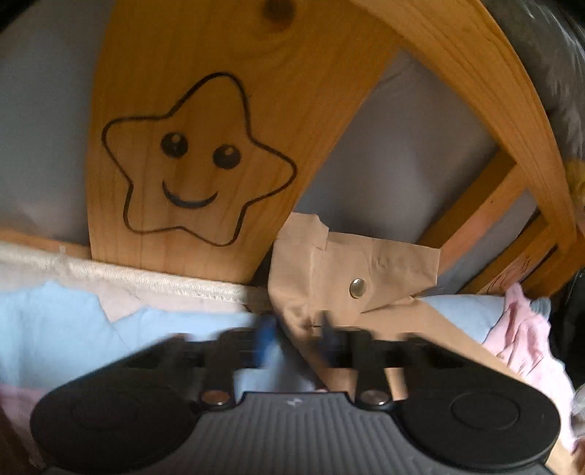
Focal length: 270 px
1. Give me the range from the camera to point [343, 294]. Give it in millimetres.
187 mm
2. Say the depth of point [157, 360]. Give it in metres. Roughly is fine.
0.07 m
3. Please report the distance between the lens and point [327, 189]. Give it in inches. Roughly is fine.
7 in
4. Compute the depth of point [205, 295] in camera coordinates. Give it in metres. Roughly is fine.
0.17 m
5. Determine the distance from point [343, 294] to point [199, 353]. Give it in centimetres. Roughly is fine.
12 cm
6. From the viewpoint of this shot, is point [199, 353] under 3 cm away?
no
